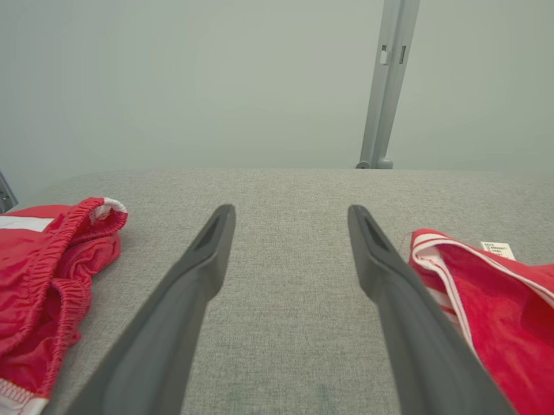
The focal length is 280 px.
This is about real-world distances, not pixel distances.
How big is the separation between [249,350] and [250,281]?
5.4 cm

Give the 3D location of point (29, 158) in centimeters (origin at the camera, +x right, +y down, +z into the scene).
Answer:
(-63.4, -12.6, 71.0)

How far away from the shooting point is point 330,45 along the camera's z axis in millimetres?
558

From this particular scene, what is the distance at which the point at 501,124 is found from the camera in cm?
65.3

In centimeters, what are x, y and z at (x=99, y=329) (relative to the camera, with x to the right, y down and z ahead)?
(-12.1, 8.3, 19.3)

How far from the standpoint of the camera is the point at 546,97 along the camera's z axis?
614mm

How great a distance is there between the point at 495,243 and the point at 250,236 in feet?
0.739

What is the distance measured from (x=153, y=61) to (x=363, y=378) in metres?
0.658

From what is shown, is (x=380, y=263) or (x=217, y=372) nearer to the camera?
(x=380, y=263)

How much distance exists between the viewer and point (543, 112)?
2.077 feet

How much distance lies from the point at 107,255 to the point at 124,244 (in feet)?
0.117

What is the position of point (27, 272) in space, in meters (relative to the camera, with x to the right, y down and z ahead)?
(-0.163, 0.043, 0.184)

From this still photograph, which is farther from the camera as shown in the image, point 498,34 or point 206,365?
point 498,34

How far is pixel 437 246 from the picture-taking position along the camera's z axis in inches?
6.80

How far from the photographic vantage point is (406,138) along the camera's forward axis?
68.2 centimetres

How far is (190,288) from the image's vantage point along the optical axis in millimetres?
74

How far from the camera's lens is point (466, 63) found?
58.0cm

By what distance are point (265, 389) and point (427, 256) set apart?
0.124m

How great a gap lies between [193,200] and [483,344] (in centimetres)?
28.3

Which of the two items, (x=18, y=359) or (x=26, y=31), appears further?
(x=26, y=31)

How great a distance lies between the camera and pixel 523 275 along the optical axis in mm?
159

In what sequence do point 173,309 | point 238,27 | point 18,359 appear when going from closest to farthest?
1. point 173,309
2. point 18,359
3. point 238,27

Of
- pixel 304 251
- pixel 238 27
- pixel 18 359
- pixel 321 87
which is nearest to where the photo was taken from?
pixel 18 359
